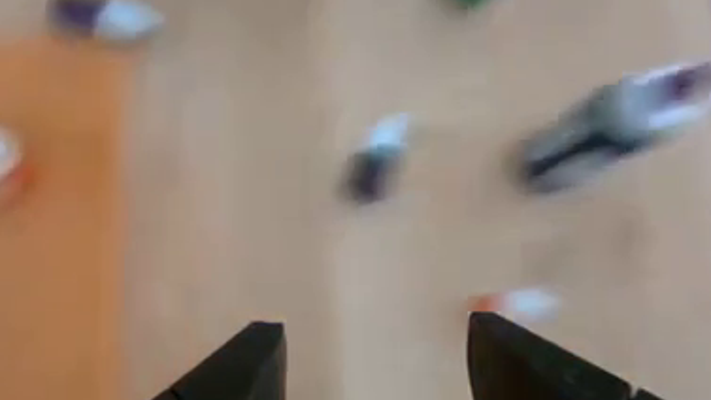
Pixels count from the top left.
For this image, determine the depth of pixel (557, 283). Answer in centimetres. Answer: Around 33.2 cm
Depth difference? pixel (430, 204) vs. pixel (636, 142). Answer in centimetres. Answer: Around 4.8 cm
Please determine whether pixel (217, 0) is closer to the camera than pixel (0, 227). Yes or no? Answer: No
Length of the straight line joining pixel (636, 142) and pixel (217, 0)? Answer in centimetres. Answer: Around 21.9 cm
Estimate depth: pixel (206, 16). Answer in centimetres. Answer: Around 32.1 cm
